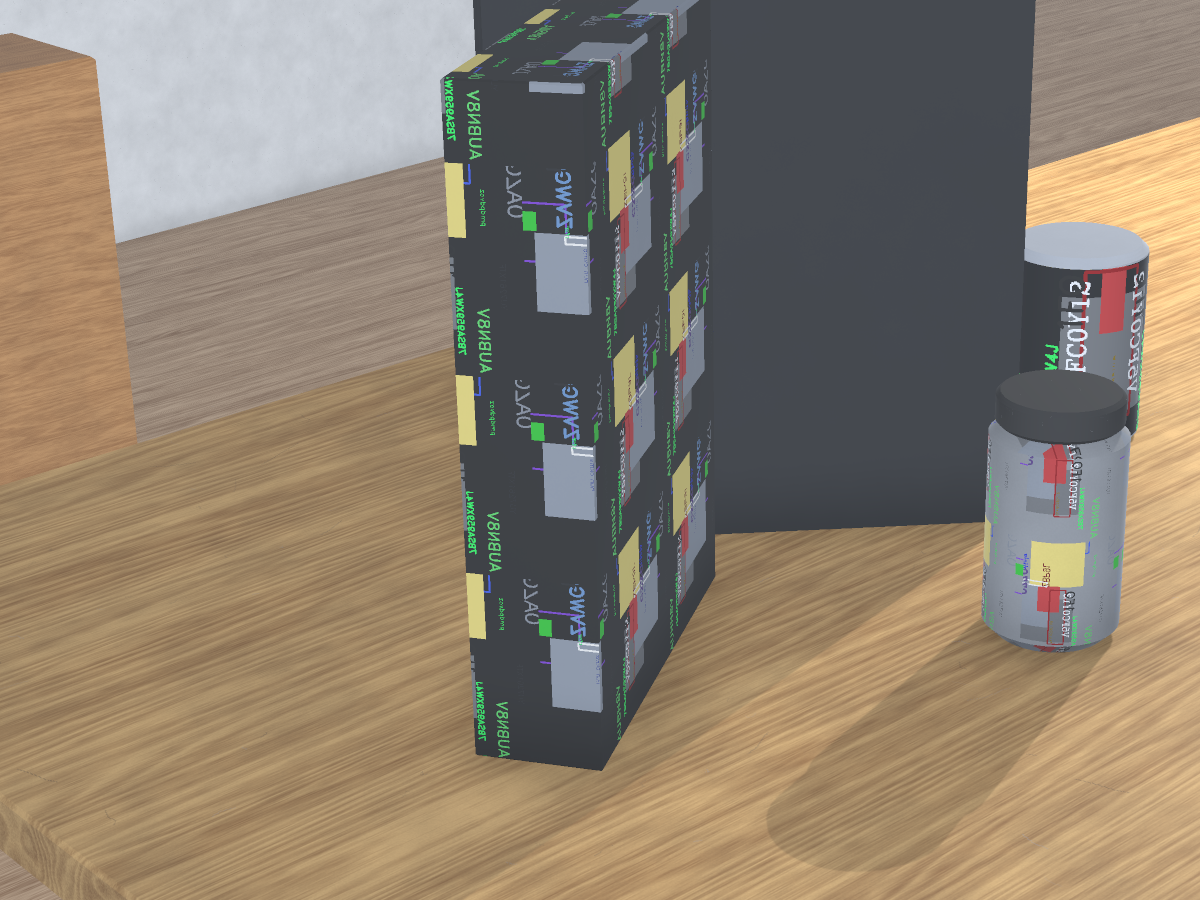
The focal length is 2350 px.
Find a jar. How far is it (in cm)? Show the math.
Position in the image: (1055, 510)
Edge pixels: (1050, 651), (1062, 370)
Size in the image = sqrt((1062 - 1050)^2 + (651 - 370)^2) = 281 px
Actual size: about 12.6 cm
Depth = focal length * actual size / size in the image = 2350 * 12.6 / 281 = 105.4 cm
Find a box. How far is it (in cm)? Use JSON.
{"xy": [582, 363], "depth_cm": 90.2}
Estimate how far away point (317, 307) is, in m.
3.721
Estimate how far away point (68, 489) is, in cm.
126.2
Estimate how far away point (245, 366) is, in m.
3.477
